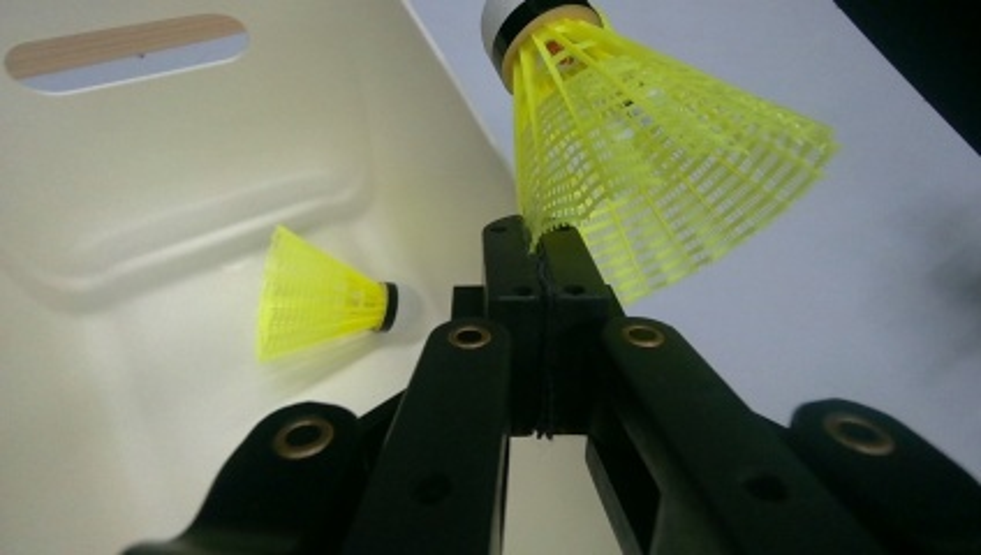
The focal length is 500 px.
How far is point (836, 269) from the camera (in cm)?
37.3
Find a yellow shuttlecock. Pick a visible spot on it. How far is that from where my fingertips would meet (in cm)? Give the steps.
Where the fingertips would meet: pixel (512, 255), depth: about 10.8 cm
Yellow shuttlecock: pixel (322, 304), depth: about 23.7 cm
Ahead = object depth - fingertip depth = 23.7 - 10.8 = 12.9 cm
Right of the fingertips: about -8.4 cm
Down from the fingertips: about 1.7 cm
Total distance = sqrt(ahead^2 + right^2 + down^2) = sqrt(12.9^2 + (-8.4)^2 + 1.7^2) = 15.5 cm
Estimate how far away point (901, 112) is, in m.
0.460
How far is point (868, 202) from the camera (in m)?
0.408
